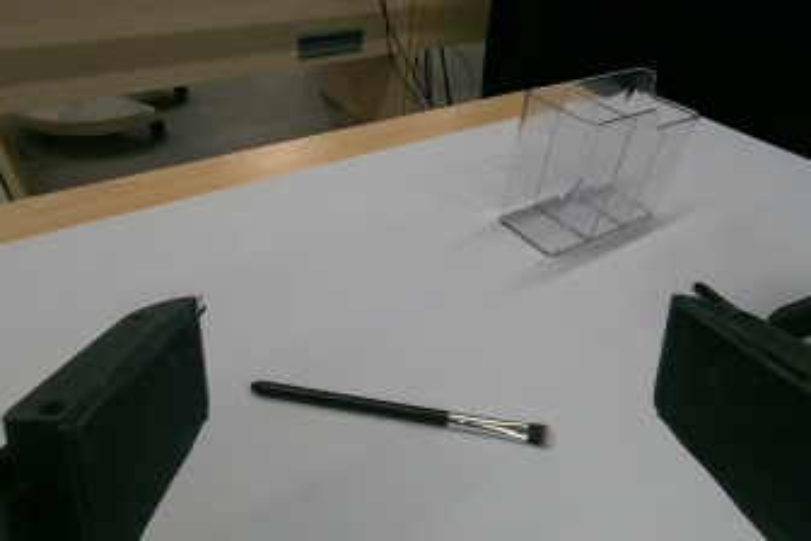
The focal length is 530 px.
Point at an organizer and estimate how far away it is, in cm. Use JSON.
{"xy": [602, 138], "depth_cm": 32.2}
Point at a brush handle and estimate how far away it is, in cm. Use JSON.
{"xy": [329, 399], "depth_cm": 27.0}
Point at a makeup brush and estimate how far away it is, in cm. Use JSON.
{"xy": [532, 433], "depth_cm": 26.0}
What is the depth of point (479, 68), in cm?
194.6
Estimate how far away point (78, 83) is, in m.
1.246
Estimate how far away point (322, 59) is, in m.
1.548
